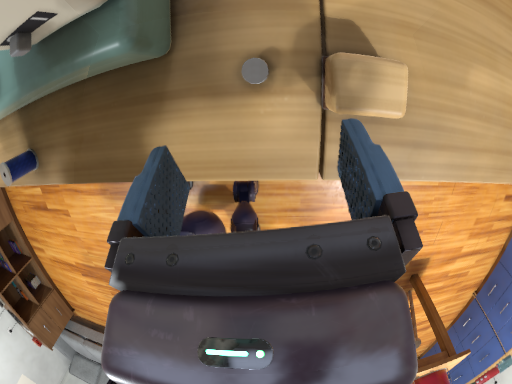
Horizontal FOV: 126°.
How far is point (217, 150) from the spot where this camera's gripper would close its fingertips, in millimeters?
83

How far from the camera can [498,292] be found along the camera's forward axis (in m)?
1.133

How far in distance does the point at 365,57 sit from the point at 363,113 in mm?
40

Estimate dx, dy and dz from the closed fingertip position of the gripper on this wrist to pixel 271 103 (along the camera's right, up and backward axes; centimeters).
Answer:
(1.3, 5.3, -5.2)

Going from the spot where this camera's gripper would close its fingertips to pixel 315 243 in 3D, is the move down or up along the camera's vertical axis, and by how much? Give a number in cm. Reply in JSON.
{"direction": "down", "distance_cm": 3.5}

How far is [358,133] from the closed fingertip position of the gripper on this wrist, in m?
0.058

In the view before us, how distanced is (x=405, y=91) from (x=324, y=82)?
63 millimetres

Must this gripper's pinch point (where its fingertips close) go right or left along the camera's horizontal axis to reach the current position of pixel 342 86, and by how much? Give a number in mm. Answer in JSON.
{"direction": "right", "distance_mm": 57}

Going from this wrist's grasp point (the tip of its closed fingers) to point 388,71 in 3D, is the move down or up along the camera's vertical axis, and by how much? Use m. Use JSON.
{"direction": "up", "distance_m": 0.062}

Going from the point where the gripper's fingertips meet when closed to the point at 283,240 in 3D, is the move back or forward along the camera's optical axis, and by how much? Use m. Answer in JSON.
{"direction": "back", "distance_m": 0.064}

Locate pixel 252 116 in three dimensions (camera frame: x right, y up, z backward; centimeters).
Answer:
(-0.3, 6.3, -18.8)

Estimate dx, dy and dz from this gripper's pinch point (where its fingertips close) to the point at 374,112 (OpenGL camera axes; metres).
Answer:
(0.082, 0.035, -0.011)

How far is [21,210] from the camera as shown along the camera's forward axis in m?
1.456

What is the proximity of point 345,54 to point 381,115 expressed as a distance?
0.050 meters

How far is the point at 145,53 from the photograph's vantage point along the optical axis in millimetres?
133

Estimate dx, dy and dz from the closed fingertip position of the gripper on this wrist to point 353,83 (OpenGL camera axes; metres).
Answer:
(0.064, 0.051, -0.003)

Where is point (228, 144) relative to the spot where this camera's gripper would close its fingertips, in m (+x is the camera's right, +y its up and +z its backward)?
(-0.024, 0.021, -0.070)

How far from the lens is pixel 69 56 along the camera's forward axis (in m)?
0.104

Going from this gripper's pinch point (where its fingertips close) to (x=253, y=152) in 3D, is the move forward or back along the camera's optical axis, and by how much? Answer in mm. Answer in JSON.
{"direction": "forward", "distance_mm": 72}

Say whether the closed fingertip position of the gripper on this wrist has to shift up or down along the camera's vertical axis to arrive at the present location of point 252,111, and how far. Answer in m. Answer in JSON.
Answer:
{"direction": "up", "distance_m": 0.047}
